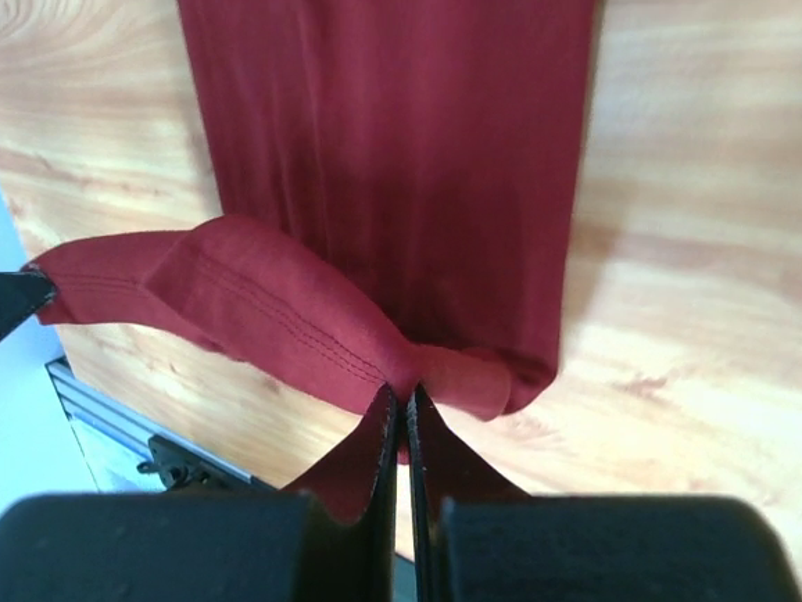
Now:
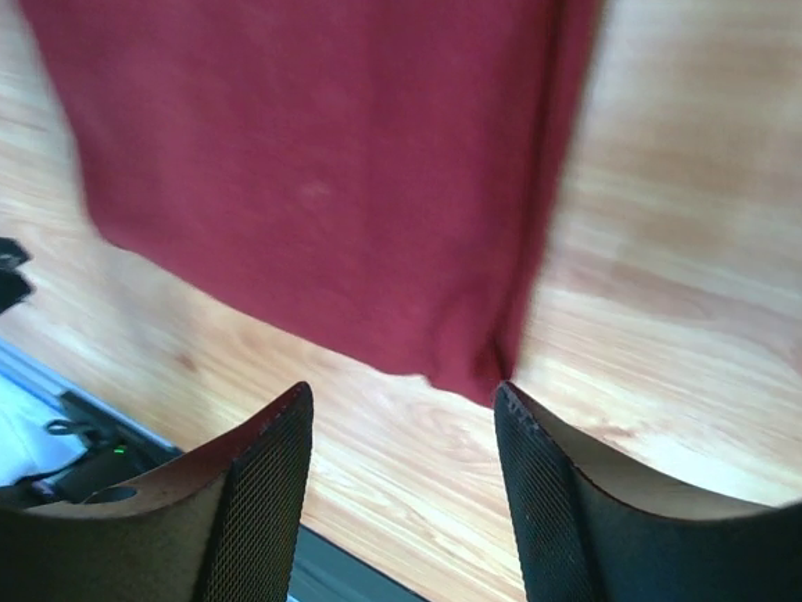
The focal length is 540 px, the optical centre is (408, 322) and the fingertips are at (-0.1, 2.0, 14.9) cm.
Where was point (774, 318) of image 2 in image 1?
[759, 256]
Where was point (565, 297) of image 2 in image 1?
[594, 267]
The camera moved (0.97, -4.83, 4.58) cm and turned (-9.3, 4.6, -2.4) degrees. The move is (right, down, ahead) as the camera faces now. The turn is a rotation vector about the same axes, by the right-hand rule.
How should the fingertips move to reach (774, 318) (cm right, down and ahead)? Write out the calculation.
Same point in image 1: (759, 256)
Lens distortion: small
With the camera's turn undone = (759, 256) rotated by (9.3, -4.6, 2.4) degrees = (714, 184)
Disparity in y = 184 - 318 = -134 px
Pixels from centre = 184 - 322 = -138 px
Depth = (focal length * move down - pixels from centre * move ahead) / disparity = (540 * (-4.83) - (-138) * 4.58) / (-134) = (-2608.2 - (-632.04)) / (-134) = -1976.16 / (-134) = 14.7 cm
Right of the camera ~ 10.1 cm
Down from the camera ~ -0.1 cm
Offset = (right, down, depth) - fingertips = (10.1, -0.1, 14.7) - (-0.1, 2.0, 14.9) = (10.2, -2.1, -0.2) cm
Would the fingertips close on that exact spot? no
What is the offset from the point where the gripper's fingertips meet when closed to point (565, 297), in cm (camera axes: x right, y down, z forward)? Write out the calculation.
Same point in image 1: (594, 267)
Lens distortion: small
With the camera's turn undone = (594, 267) rotated by (9.3, -4.6, 2.4) degrees = (555, 186)
Disparity in y = 186 - 297 = -111 px
Pixels from centre = 186 - 322 = -136 px
Depth = (focal length * move down - pixels from centre * move ahead) / disparity = (540 * (-4.83) - (-136) * 4.58) / (-111) = (-2608.2 - (-622.88)) / (-111) = -1985.32 / (-111) = 17.9 cm
Right of the camera = (x - centre x) * depth / focal length = (565 - 408) * 17.9 / 540 = 5.2 cm
Down from the camera = (y - centre y) * depth / focal length = (297 - 322) * 17.9 / 540 = -0.8 cm
Offset = (right, down, depth) - fingertips = (5.2, -0.8, 17.9) - (-0.1, 2.0, 14.9) = (5.3, -2.8, 3.0) cm
Would the fingertips close on that exact spot? no
